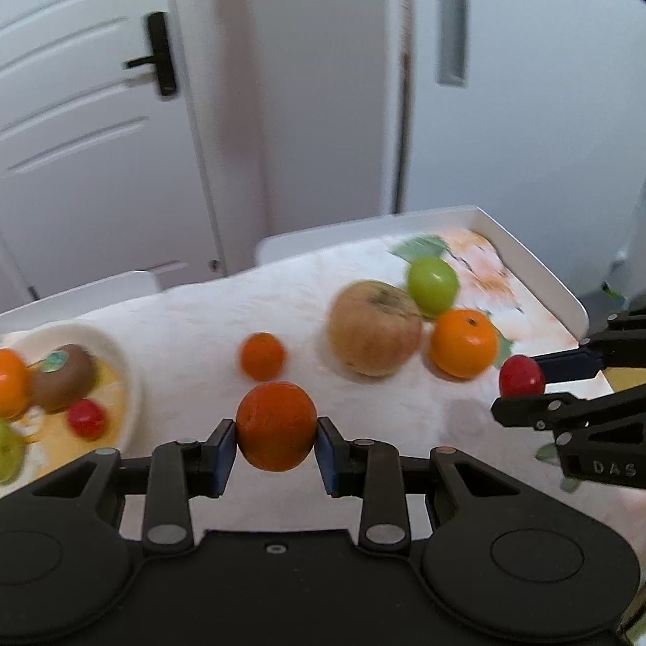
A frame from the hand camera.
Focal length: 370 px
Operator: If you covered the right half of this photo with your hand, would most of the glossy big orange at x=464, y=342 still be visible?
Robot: no
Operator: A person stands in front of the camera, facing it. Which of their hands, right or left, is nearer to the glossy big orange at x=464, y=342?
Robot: left
